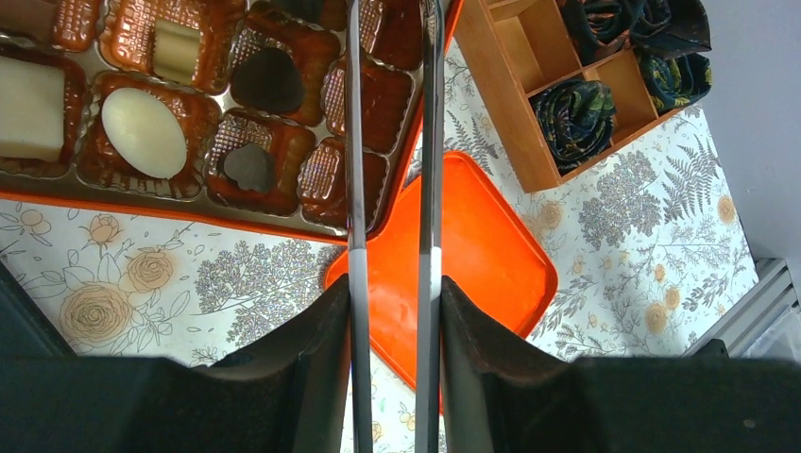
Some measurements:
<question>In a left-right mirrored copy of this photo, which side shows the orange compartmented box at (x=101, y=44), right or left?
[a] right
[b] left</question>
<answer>[a]</answer>
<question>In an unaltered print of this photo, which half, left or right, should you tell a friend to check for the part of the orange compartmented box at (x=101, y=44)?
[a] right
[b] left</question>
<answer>[b]</answer>
